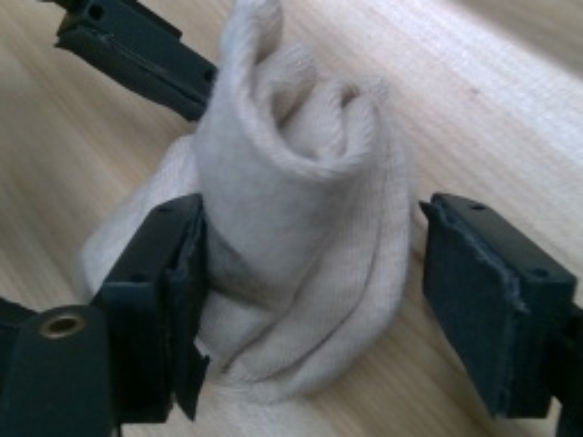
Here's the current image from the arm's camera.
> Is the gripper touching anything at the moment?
Its left black finger appears to be against a piece of soft fabric, while the right finger is off to the other side.
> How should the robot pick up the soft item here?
Pinch a fold gently and lift slowly.
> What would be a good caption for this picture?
A robot gripper's black fingers surround a crumpled beige knit cloth on a pale wooden surface.
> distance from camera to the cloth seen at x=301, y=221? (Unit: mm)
Along the camera's viewing axis, the cloth seen at x=301, y=221 is 75 millimeters out.
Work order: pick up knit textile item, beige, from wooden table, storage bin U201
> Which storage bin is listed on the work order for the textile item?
Bin U201
